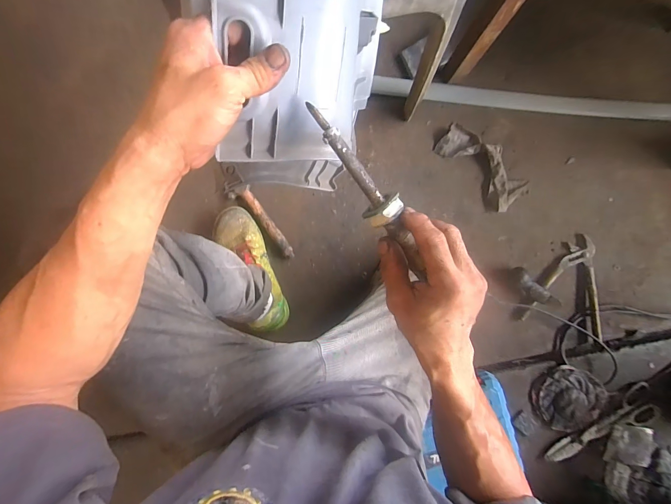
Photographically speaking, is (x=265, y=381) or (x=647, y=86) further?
(x=647, y=86)

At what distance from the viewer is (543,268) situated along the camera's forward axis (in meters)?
0.769

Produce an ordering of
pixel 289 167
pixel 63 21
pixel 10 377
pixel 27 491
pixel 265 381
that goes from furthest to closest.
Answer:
pixel 63 21 > pixel 265 381 > pixel 289 167 > pixel 10 377 > pixel 27 491

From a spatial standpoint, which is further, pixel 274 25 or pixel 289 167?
pixel 289 167

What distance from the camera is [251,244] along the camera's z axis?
0.706 meters

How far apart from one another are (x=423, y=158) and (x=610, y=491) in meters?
0.853

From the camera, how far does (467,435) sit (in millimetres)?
332

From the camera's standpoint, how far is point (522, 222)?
77.2 centimetres

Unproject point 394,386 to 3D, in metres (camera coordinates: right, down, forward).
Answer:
(0.092, 0.208, 0.537)

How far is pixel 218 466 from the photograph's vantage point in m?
0.293

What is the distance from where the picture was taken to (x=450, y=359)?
0.981 ft

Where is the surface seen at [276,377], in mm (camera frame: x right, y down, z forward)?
(-79, 168, 462)

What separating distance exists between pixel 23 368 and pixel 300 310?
0.547m

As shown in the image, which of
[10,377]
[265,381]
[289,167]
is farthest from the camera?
[265,381]

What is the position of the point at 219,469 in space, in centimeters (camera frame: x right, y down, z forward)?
(-9.6, 18.1, 28.7)

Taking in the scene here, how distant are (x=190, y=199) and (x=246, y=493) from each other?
61.0cm

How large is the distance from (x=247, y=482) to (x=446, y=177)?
689 millimetres

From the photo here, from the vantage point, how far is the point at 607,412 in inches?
30.62

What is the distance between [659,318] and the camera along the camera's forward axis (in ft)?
2.617

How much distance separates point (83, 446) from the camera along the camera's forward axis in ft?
0.804

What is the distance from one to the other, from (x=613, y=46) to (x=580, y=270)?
0.509m

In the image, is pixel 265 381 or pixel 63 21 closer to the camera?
pixel 265 381

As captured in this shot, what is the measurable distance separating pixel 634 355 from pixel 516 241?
15.32 inches
